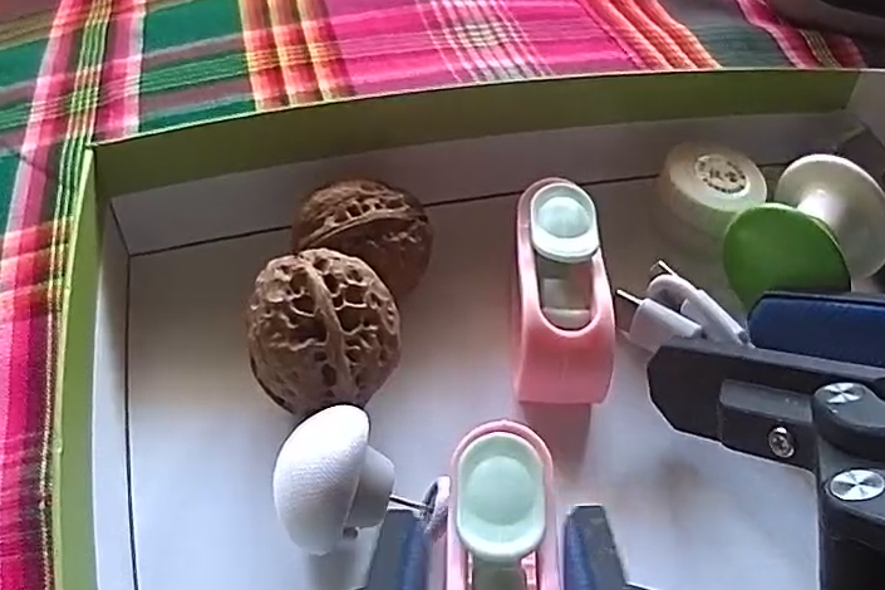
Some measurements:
Input: Tell me the distance from the camera to the pink clip seen at (563, 323). Tell me briefly.
Output: Somewhere near 146 mm.
Input: Measured side to side, is the pink clip seen at (563, 323) larger than 30 mm?
Output: Nope
